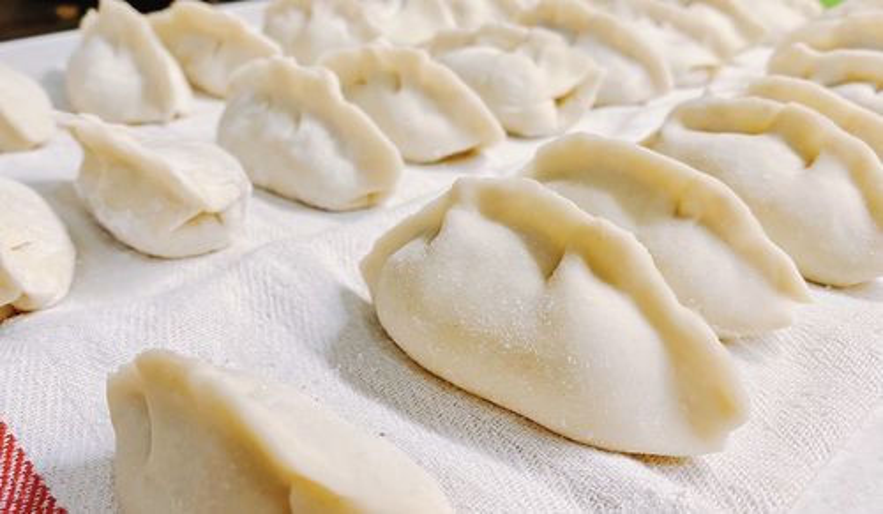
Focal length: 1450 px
How far away from the viewer does the dumpling at pixel 553,320 sit in centimeters? Just the number.

26.4

How far does the dumpling at pixel 553,320 extend at its longest in centimeters? Just the number.

7.3

